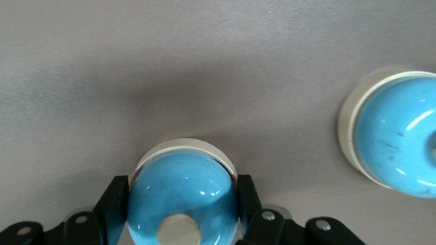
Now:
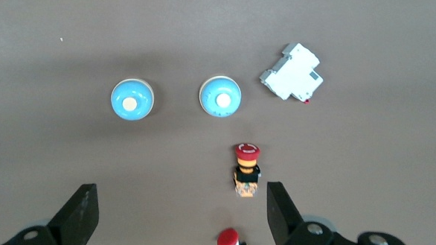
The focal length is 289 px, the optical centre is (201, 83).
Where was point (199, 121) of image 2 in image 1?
[350, 208]
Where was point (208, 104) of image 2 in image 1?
[403, 168]
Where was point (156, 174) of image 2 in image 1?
out of view
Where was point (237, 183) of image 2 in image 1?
out of view
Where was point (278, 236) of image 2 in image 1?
on the gripper
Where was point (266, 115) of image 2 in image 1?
out of view
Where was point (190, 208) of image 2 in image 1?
out of view
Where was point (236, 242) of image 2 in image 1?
out of view
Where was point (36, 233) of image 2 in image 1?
on the gripper
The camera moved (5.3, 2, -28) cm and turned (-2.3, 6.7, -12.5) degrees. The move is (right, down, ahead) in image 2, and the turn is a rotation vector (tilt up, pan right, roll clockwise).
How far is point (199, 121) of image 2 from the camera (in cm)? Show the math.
In image 1: (350, 208)
Lens distortion: small
Corrected for the turn = (350, 208) rotated by (2.3, -6.7, 12.5) degrees = (281, 213)
Shift in y = 213 - 121 = 92 px
Pixels from centre = 213 - 83 = 130 px
Depth = (focal length × move down - pixels from centre × move ahead) / shift = (289 × 2 - 130 × (-28)) / 92 = (578 - (-3640)) / 92 = 4218 / 92 = 45.8 cm
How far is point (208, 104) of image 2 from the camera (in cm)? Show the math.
In image 1: (403, 168)
Lens distortion: small
Corrected for the turn = (403, 168) rotated by (2.3, -6.7, 12.5) degrees = (335, 185)
Shift in x = 335 - 208 = 127 px
Pixels from centre = 335 - 201 = 134 px
Depth = (focal length × move right - pixels from centre × move ahead) / shift = (289 × 5.3 - 134 × (-28)) / 127 = (1531.7 - (-3752)) / 127 = 5283.7 / 127 = 41.6 cm
